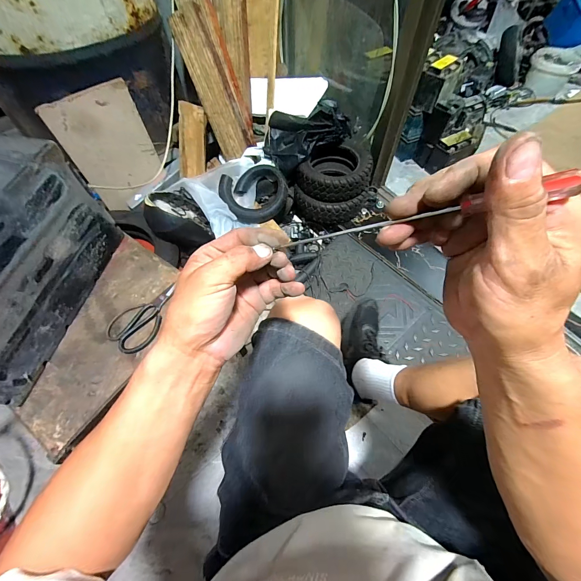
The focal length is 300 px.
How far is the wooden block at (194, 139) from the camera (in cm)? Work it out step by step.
Edge pixels: (192, 103), (192, 177)
Physical size ≈ 25.5 cm
Size in pixels = 177 - 103 = 74 px
Distance = focal length · physical size / size in pixels = 300 · 25.5 / 74 = 103.4 cm
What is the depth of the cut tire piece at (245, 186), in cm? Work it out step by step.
Edge pixels: (218, 194), (288, 194)
Physical size ≈ 23.4 cm
Size in pixels = 288 - 218 = 70 px
Distance = focal length · physical size / size in pixels = 300 · 23.4 / 70 = 100.3 cm
